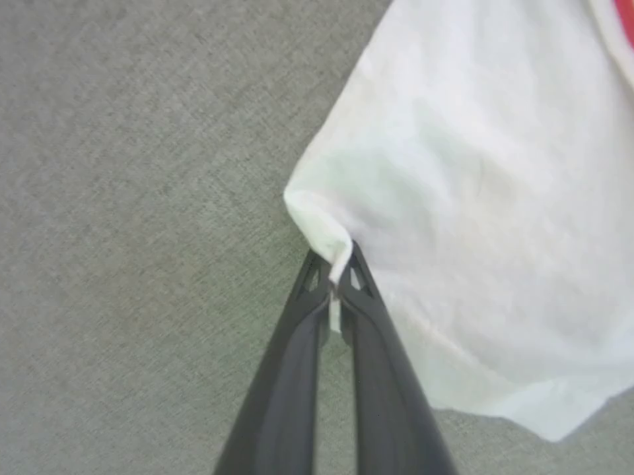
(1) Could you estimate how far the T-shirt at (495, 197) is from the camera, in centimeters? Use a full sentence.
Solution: Seen from the camera, the T-shirt at (495, 197) lies at a depth of 10cm.
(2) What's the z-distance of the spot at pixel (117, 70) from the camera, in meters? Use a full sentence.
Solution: Relative to the camera, the spot at pixel (117, 70) sits at a depth of 0.09m.
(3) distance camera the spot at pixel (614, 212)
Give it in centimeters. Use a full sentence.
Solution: The spot at pixel (614, 212) is at a depth of 9cm.
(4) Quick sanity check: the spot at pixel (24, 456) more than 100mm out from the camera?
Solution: yep
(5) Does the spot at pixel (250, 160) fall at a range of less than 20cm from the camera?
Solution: yep
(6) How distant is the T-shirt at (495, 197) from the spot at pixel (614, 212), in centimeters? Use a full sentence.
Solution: The vector from the spot at pixel (614, 212) to the T-shirt at (495, 197) has a length of 4cm.
